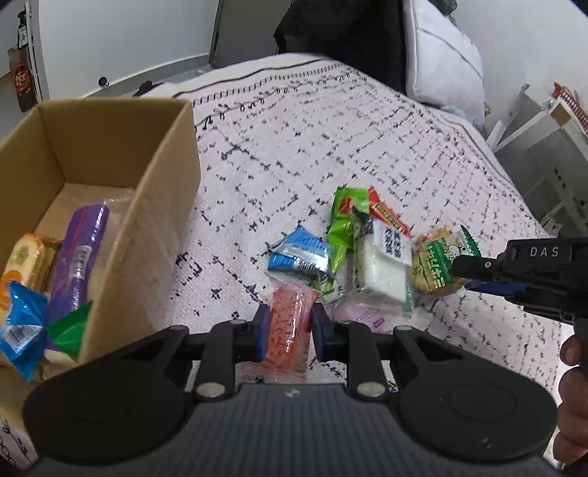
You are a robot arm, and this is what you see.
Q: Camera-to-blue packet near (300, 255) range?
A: 20.1 centimetres
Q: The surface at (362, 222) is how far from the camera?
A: 21.3 centimetres
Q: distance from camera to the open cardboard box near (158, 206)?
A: 12.8 centimetres
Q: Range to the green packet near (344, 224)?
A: 22.8 centimetres
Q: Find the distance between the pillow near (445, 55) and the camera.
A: 41.1 centimetres
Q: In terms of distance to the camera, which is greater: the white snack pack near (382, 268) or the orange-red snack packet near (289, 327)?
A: the white snack pack
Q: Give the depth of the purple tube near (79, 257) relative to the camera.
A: 13.5 centimetres
